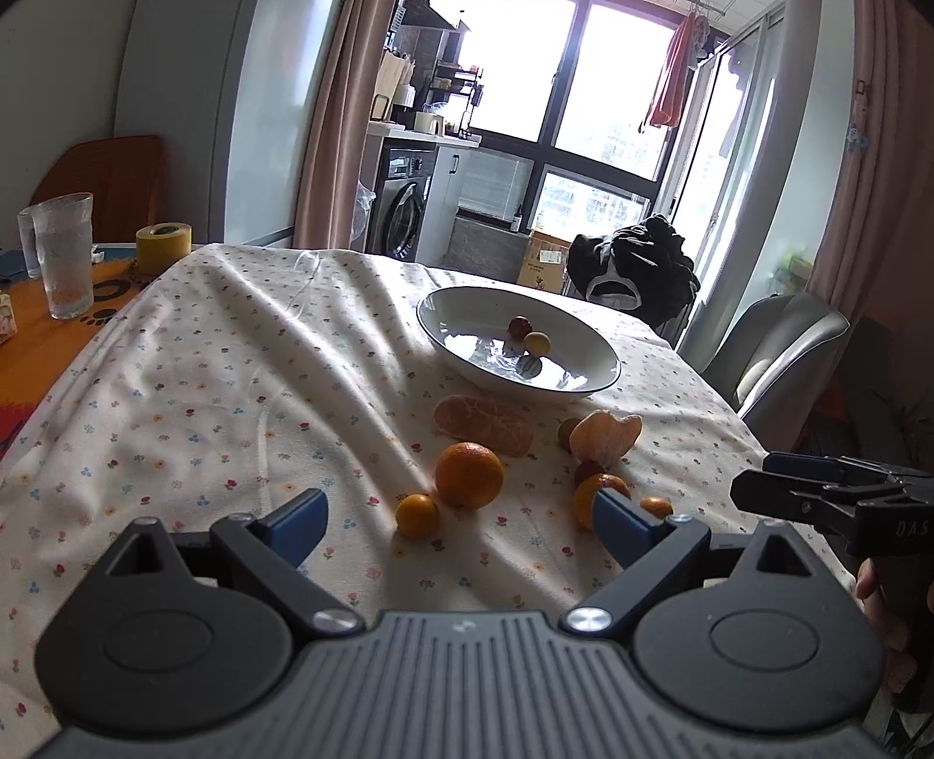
Operator: Which of the yellow tape roll or the whole tangerine near x=468, y=470 has the larger y coordinate if y increases downward in the image?
Robot: The whole tangerine.
Operator: To wedge a folded napkin into the gap between the whole tangerine near x=468, y=470 and the yellow tape roll, which side of the yellow tape roll should it go against, from the camera's view: left or right?
Robot: Right.
Operator: If you sort the yellow tape roll and the whole tangerine near x=468, y=470 by x ascending, which is at index 0, the whole tangerine near x=468, y=470 or the yellow tape roll?
Robot: The yellow tape roll.
Operator: Scanning this photo from bottom to top, which of the whole tangerine near x=468, y=470 or the yellow tape roll do you reach last?
Robot: The yellow tape roll.
